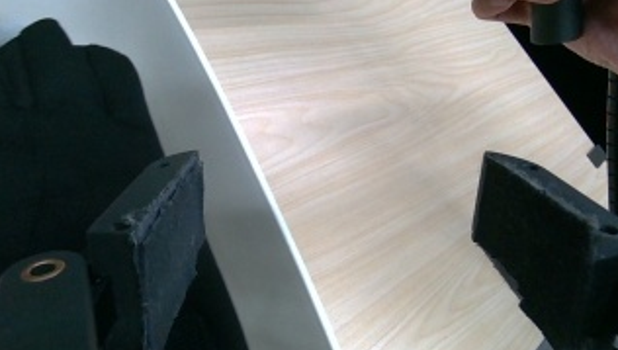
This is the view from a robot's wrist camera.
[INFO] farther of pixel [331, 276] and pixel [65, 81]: pixel [331, 276]
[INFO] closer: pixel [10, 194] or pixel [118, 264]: pixel [118, 264]
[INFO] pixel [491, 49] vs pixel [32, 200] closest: pixel [32, 200]
